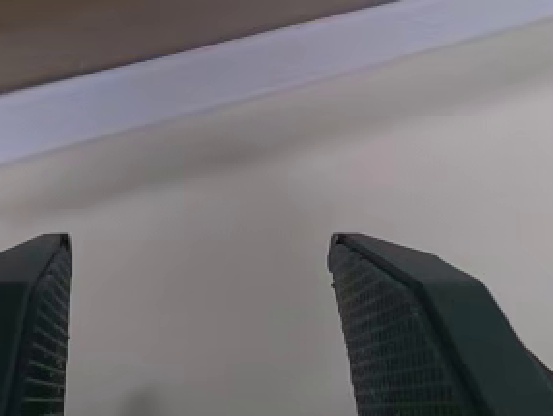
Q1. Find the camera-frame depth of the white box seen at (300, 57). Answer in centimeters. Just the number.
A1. 17.4

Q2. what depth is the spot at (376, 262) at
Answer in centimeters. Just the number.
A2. 9.2

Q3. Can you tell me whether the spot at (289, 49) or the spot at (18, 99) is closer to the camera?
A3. spot at (18, 99)

